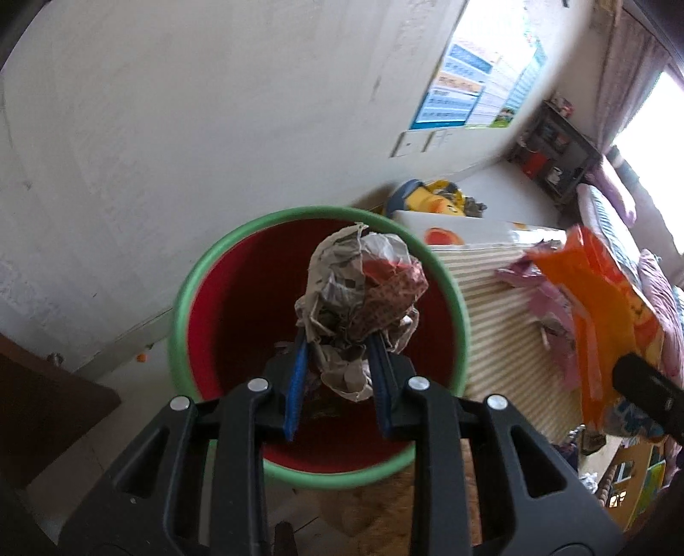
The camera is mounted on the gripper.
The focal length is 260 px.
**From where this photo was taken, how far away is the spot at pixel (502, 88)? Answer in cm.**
76.1 centimetres

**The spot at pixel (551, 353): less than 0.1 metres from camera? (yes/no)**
no

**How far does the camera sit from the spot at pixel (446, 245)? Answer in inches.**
12.5 inches

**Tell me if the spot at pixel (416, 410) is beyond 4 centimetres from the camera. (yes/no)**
yes

